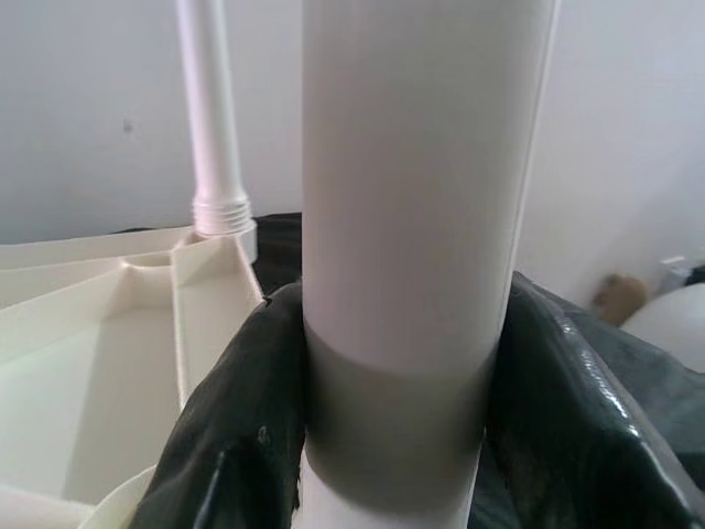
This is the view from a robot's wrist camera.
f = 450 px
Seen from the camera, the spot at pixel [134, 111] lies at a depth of 41 cm.
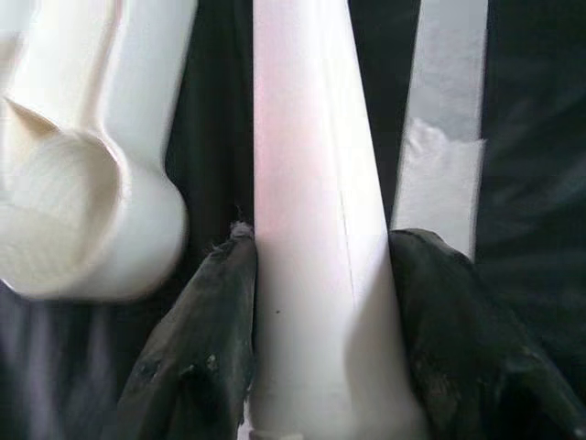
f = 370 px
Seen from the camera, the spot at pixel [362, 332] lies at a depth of 8 cm.
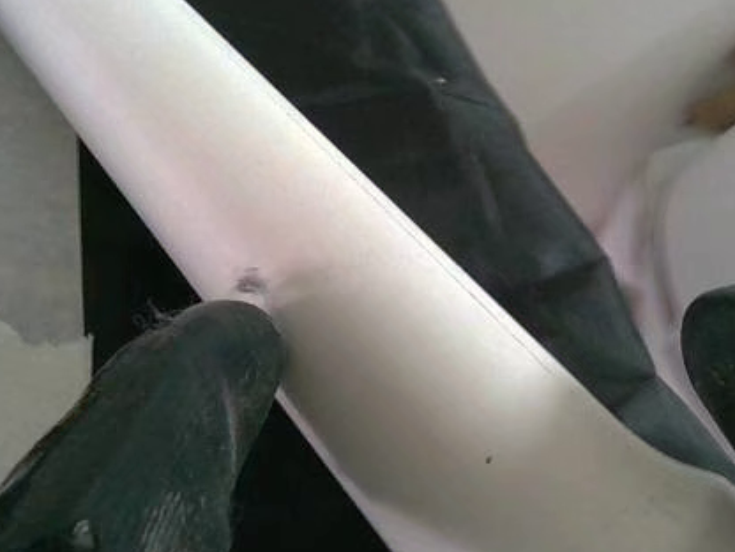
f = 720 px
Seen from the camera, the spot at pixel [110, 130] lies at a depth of 13 cm.
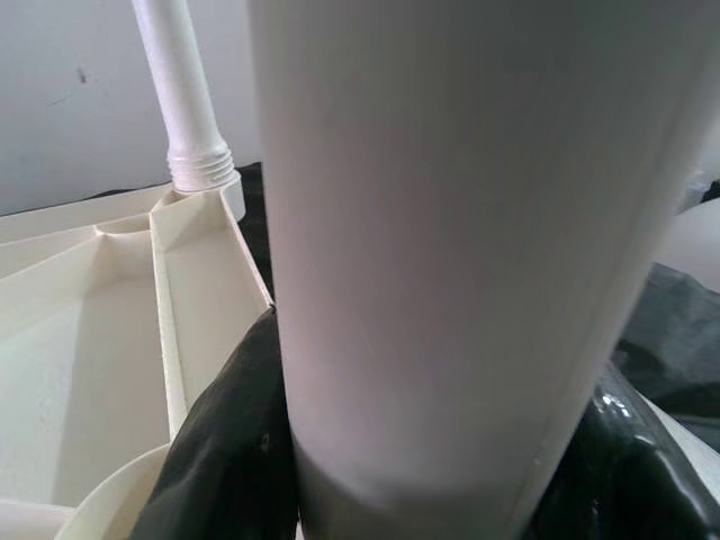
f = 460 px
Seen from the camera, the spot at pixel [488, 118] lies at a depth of 4 cm.
